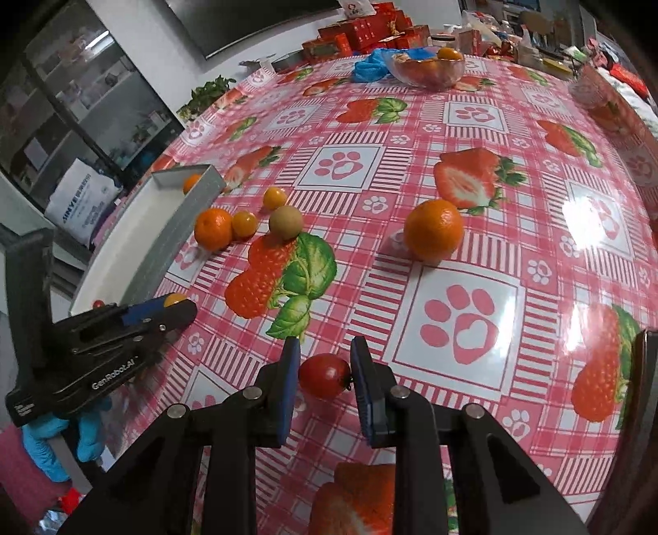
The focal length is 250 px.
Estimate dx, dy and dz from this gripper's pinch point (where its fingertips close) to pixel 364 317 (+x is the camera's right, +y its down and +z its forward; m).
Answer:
(0.024, -0.015, 0.019)

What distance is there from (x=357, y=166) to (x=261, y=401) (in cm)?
20.8

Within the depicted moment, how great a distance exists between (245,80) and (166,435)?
2.294ft

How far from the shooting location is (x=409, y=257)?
15.6cm

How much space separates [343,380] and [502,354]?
0.089 m

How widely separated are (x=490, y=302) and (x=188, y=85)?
2042 mm

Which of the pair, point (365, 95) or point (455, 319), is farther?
point (365, 95)

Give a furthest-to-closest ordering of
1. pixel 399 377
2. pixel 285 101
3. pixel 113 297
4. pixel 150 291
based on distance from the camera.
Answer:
pixel 285 101, pixel 113 297, pixel 150 291, pixel 399 377

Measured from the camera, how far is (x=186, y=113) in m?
1.265

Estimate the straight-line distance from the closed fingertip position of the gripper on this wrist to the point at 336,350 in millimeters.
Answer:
17

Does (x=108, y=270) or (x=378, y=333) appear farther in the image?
(x=108, y=270)

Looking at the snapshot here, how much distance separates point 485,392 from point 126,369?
0.200m

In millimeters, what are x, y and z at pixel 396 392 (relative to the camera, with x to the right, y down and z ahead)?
(25, 37, 76)

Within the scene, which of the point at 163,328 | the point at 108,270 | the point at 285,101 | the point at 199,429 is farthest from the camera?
the point at 285,101

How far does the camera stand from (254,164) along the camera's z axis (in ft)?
0.923

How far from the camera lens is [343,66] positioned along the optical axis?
1.312 feet

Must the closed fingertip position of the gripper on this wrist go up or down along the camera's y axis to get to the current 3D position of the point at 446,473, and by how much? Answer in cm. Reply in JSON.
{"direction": "down", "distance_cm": 6.0}

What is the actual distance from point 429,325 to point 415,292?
0.022 meters

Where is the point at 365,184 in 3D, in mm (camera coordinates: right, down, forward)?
(36, -82, 199)

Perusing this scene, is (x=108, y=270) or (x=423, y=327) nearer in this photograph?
(x=423, y=327)

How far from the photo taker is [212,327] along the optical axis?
18.5 centimetres

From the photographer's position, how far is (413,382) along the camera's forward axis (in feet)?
0.396

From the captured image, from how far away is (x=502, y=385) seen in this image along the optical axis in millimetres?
101

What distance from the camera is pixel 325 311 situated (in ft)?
0.520

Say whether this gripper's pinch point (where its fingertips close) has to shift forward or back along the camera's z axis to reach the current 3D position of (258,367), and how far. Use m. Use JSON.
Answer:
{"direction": "forward", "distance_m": 0.026}

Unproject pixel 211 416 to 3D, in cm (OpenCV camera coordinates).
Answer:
(-3.7, 4.5, 7.0)

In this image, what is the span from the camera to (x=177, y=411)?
0.208 feet
